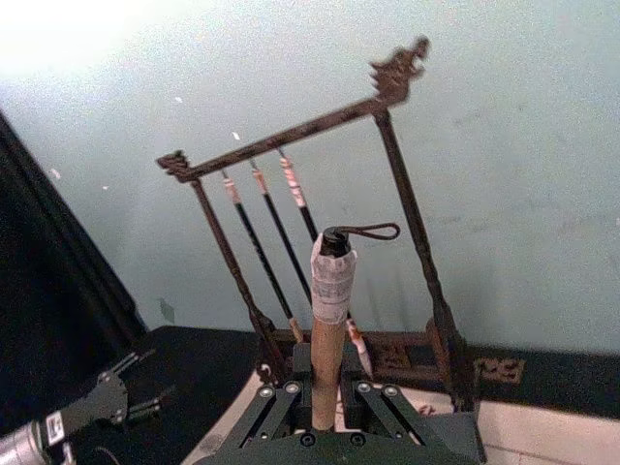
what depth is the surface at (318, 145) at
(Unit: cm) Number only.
49.2
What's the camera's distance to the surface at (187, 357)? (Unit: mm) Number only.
789
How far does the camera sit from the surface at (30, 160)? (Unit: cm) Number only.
93.9
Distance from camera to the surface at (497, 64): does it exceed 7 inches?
yes
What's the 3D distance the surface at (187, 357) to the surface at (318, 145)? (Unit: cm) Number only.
54.4
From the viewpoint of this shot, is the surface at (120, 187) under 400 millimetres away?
no
